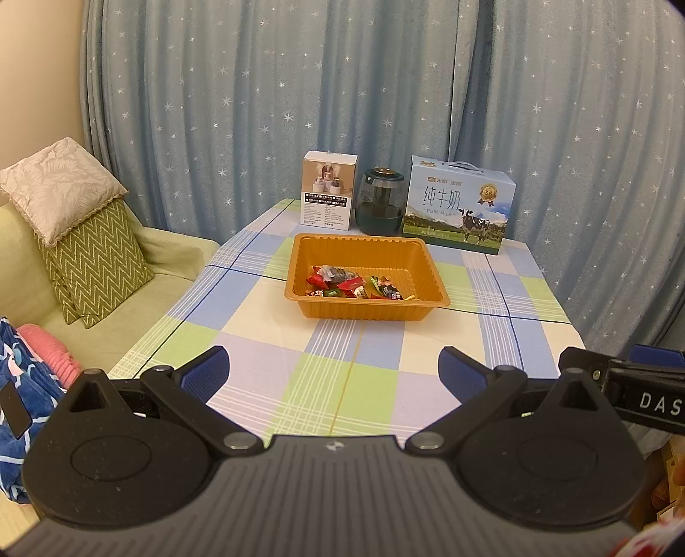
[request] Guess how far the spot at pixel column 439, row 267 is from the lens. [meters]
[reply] 0.723 meters
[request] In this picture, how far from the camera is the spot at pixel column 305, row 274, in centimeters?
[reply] 63.4 centimeters
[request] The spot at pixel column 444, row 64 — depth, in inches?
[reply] 27.7 inches
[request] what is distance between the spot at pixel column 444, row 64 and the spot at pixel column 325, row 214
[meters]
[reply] 0.544 meters
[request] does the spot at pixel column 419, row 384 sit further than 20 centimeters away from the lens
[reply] yes
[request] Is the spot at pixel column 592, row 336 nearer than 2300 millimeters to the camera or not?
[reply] yes
